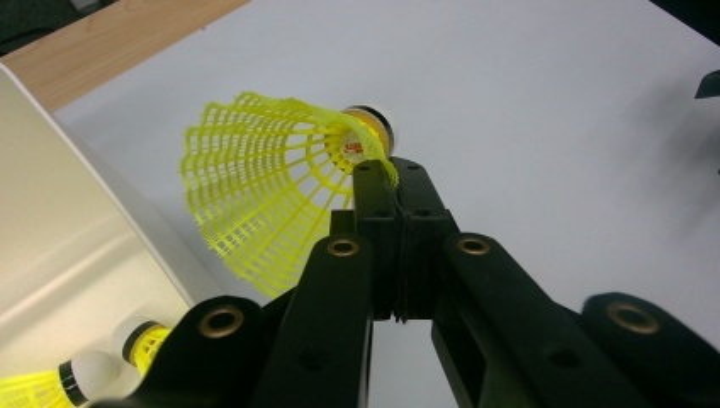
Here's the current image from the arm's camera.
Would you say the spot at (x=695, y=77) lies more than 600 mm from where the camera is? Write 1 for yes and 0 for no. 0
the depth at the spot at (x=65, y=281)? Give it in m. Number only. 0.249
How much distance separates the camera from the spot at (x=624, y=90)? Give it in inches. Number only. 14.5
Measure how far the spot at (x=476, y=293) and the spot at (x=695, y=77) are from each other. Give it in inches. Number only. 19.2
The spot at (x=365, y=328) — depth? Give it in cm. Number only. 5.8
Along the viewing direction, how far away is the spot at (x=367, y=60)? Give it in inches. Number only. 13.8
